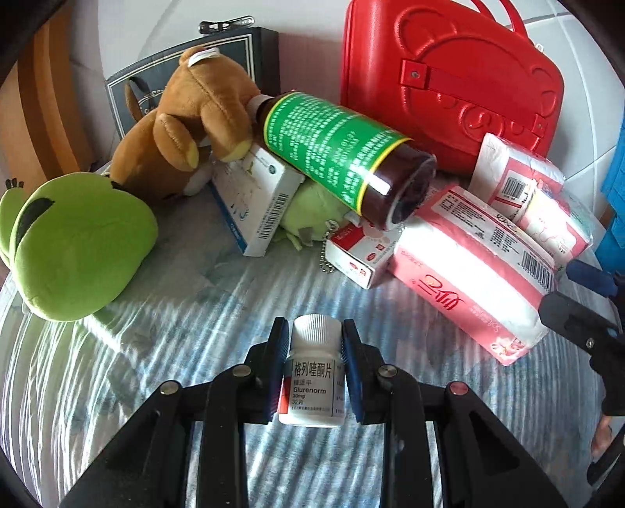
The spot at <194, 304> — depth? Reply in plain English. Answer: The spot at <194, 304> sits 13.4 cm from the camera.
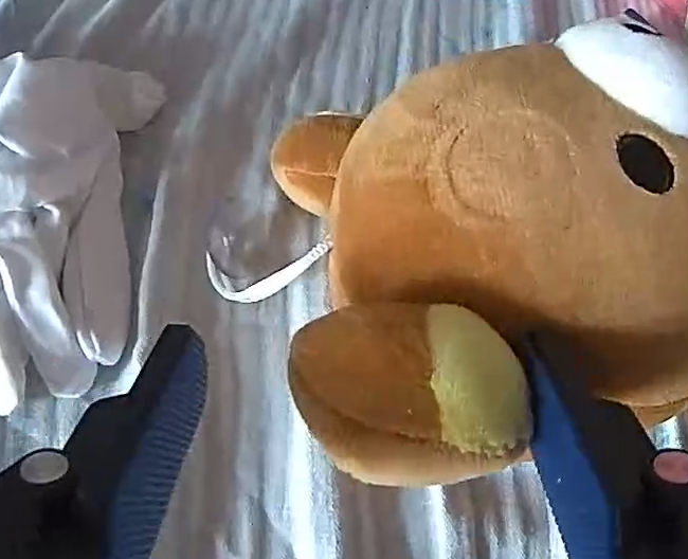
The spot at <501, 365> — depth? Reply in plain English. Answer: The spot at <501, 365> sits 10.3 cm from the camera.
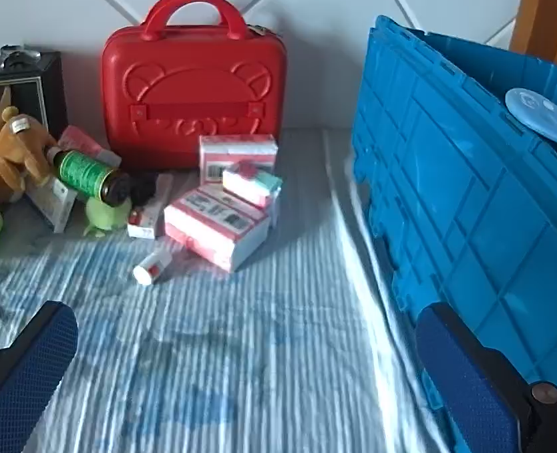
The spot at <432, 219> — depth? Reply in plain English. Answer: The spot at <432, 219> sits 34.5 cm from the camera.
